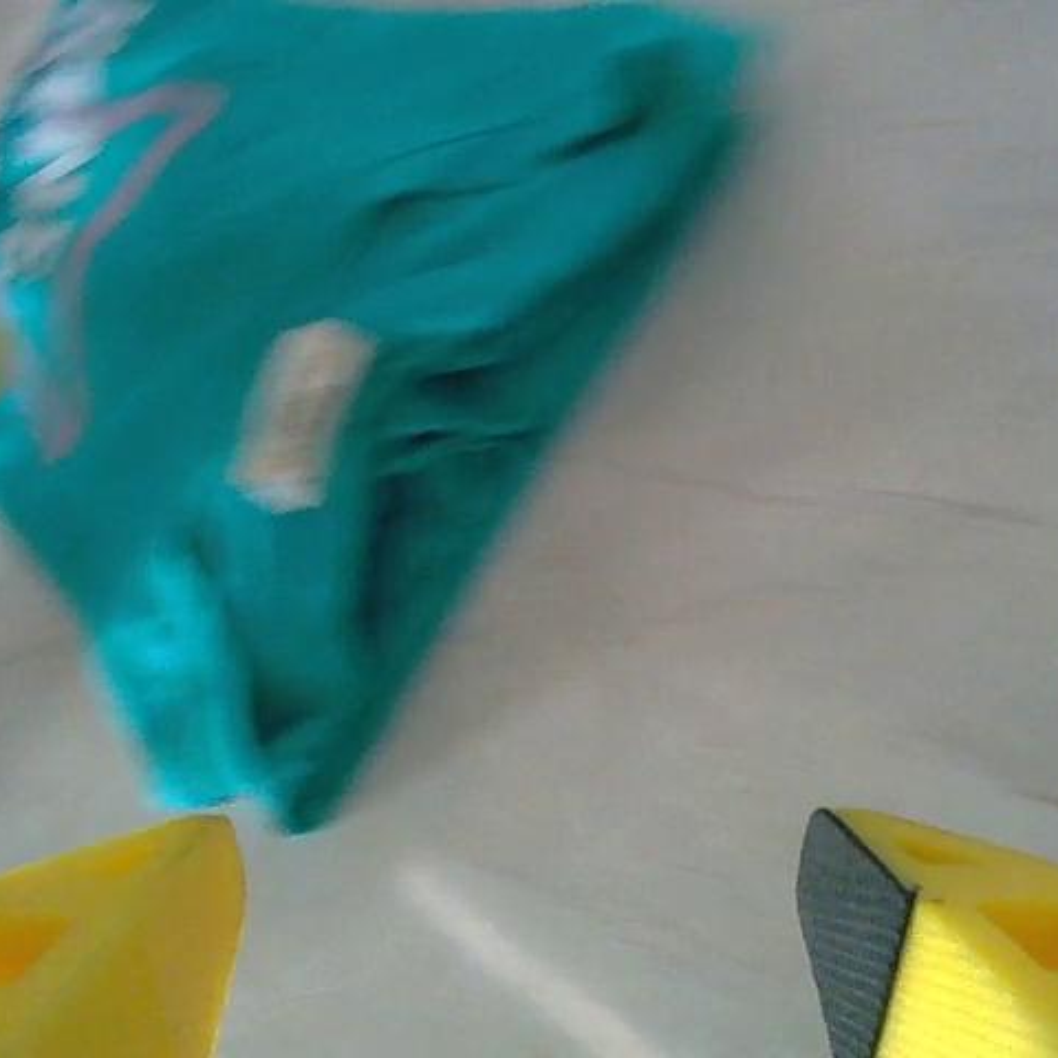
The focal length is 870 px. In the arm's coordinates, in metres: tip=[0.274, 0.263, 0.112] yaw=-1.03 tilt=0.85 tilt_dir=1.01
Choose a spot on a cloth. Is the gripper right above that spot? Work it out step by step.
Cloth: pixel (217, 177)
Going straight down, the gripper lands at: (741, 816)
Offset right in the image ≈ -0.128 m
Offset up in the image ≈ 0.176 m
Image right, in the arm's axes = (cos(yaw), sin(yaw)) = (cos(-1.03), sin(-1.03)) = (0.515, -0.857)
Image up, in the arm's axes = (-sin(yaw), cos(yaw)) = (0.857, 0.515)
Move = offset right * image right + offset up * image up = -0.128 * (0.515, -0.857) + 0.176 * (0.857, 0.515) = (0.085, 0.200) m
Goal = tip + move = (0.274, 0.263) + (0.085, 0.200) = (0.359, 0.463) m
Length of the move = sqrt(0.085^2 + 0.200^2) = 0.217 m
Lined up (within 0.02 m)? 0.217 >= 0.02, so no
